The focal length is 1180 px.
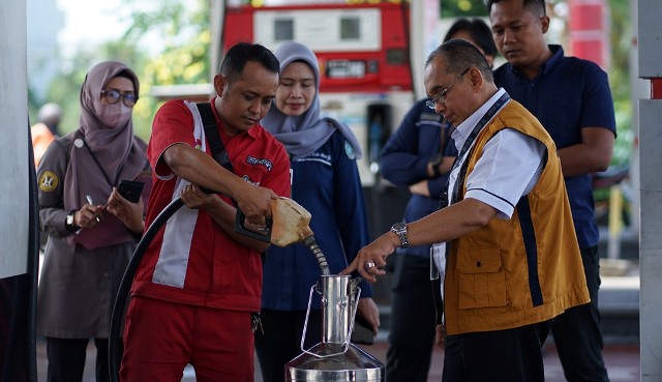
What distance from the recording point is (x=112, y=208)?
5.29 meters

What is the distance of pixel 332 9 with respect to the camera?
10.5m

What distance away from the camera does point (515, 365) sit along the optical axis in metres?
4.12

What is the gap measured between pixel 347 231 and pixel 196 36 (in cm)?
2204

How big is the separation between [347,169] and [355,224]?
25 centimetres

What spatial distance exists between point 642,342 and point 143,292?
1.93 m

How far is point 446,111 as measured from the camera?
13.8 ft

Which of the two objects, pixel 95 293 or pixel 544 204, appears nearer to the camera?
pixel 544 204

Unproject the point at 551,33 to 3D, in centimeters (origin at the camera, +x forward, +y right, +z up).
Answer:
(2739, 511, 364)

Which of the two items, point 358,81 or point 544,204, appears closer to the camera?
point 544,204

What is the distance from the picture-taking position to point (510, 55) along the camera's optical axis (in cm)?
545

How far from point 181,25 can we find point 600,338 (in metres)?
22.9

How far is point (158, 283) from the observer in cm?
418

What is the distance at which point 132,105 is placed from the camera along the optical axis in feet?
19.4

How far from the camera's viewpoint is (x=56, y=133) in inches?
566

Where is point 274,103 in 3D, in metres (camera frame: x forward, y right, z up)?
(5.54, -0.26, 0.41)

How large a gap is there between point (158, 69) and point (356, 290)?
2365 centimetres

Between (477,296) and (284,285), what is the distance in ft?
4.54

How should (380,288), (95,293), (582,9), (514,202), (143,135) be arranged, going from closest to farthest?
(514,202) → (95,293) → (380,288) → (582,9) → (143,135)

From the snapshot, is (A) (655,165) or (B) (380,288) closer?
(A) (655,165)

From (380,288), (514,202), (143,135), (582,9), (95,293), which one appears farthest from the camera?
(143,135)

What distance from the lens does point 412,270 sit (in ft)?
18.9

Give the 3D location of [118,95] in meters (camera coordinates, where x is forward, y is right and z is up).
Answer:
(5.82, -1.05, 0.47)
